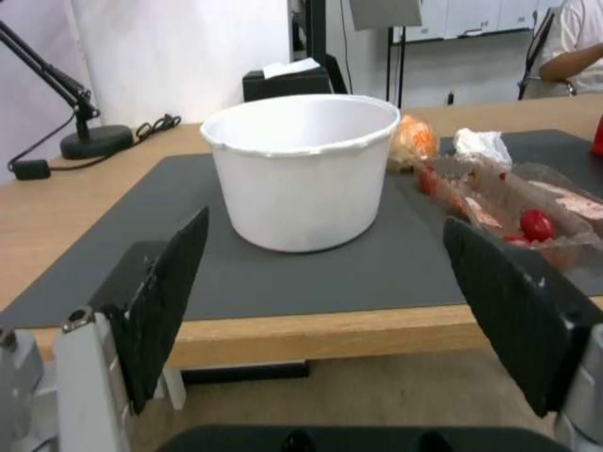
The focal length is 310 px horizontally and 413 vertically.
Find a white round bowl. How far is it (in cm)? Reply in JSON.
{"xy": [300, 161], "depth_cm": 26.7}
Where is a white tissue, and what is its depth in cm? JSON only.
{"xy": [470, 143], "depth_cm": 47.4}
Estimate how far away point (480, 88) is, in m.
2.92
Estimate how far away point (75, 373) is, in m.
0.06
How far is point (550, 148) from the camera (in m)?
0.51
